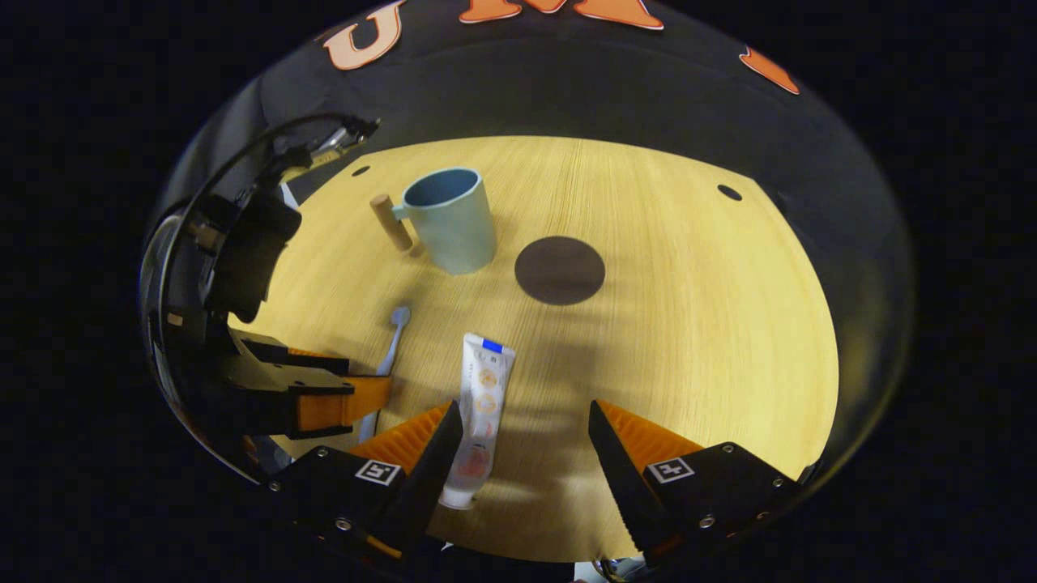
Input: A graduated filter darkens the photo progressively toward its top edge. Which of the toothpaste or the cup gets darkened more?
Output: The cup.
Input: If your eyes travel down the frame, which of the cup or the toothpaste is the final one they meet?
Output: The toothpaste.
